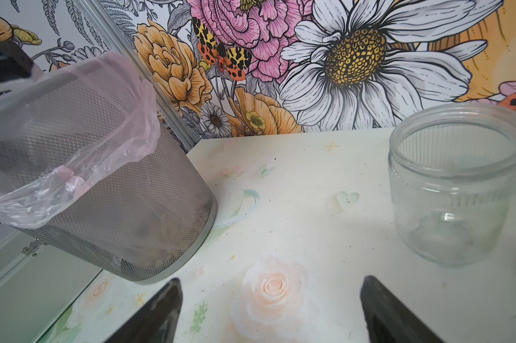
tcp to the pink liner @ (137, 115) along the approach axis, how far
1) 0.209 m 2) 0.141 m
1) 0.209 m
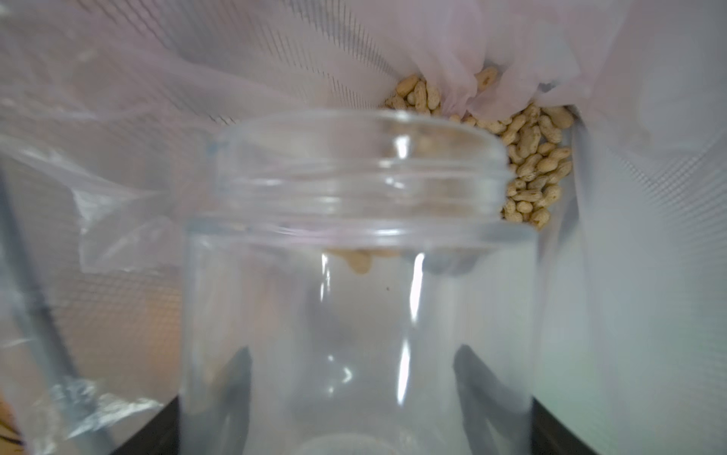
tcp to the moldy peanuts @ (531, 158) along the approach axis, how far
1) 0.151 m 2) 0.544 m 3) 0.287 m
1) 0.151 m
